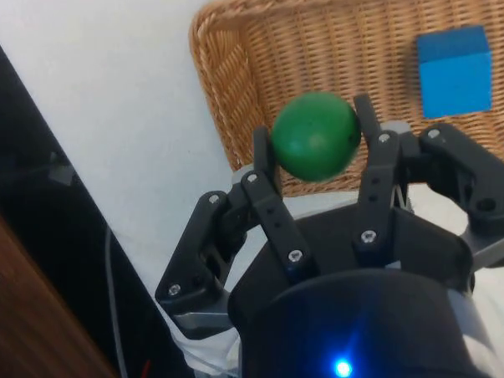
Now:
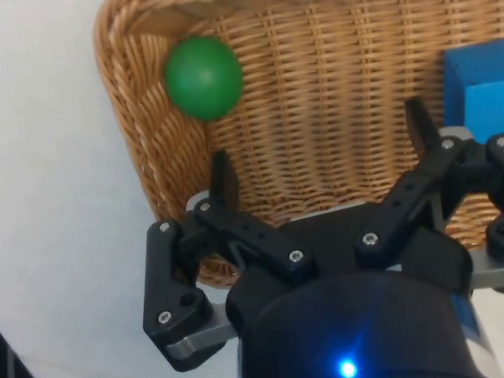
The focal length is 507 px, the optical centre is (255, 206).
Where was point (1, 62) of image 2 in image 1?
[126, 45]
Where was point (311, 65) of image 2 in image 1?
[327, 45]
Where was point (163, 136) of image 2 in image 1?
[229, 94]
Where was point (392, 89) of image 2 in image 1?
[383, 60]
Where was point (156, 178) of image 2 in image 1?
[224, 122]
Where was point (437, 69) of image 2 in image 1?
[413, 48]
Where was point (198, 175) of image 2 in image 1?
[252, 120]
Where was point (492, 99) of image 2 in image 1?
[436, 69]
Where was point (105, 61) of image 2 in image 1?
[195, 50]
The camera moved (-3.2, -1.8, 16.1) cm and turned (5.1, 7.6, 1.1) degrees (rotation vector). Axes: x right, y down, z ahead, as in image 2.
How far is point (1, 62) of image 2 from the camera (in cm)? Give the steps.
In image 1: (126, 45)
Lens distortion: small
Corrected for the turn = (126, 45) rotated by (-5.1, -7.6, -1.1) degrees = (53, 91)
Shift in x = 53 - 1 = 52 px
Pixels from centre = 53 - 255 = -202 px
Depth = (focal length * move right - pixels from centre * move ahead) / shift = (507 * (-3.2) - (-202) * 16.1) / 52 = (-1622.4 - (-3252.2)) / 52 = 1629.8 / 52 = 31.3 cm
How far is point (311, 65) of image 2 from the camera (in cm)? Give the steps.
In image 1: (327, 45)
Lens distortion: small
Corrected for the turn = (327, 45) rotated by (-5.1, -7.6, -1.1) degrees = (256, 94)
Shift in x = 256 - 311 = -55 px
Pixels from centre = 256 - 255 = 1 px
Depth = (focal length * move right - pixels from centre * move ahead) / shift = (507 * (-3.2) - 1 * 16.1) / (-55) = (-1622.4 - 16.1) / (-55) = -1638.5 / (-55) = 29.8 cm
